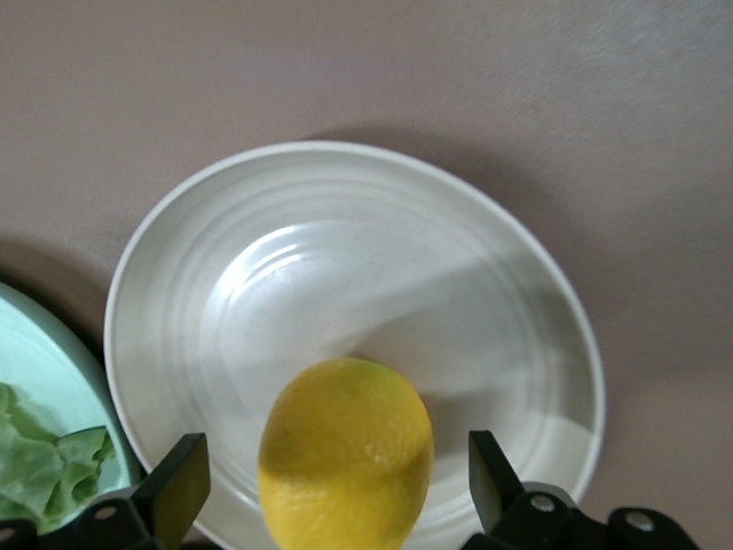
[request] distance from camera to the lettuce seen at (40,470)?
[reply] approx. 0.230 m
[request] Estimate depth: the lemon seen at (345,453).
[reply] approx. 0.138 m
[request] Find the depth of the plate seen at (343,258).
[reply] approx. 0.163 m
[request] Would you say the surface at (146,454) or the surface at (498,496) is farther from the camera?
[reply] the surface at (146,454)
[request] So how far away from us is the surface at (423,526) in this picture?
[reply] approx. 0.185 m
[request] camera distance: the surface at (612,32) less than the surface at (234,108)? Answer yes or no.
[reply] yes
[request] I'd like the distance from the camera to the surface at (286,206).
[reply] approx. 0.161 m
[request] Please report the distance between the lens and the surface at (247,55).
[reply] approx. 0.159 m
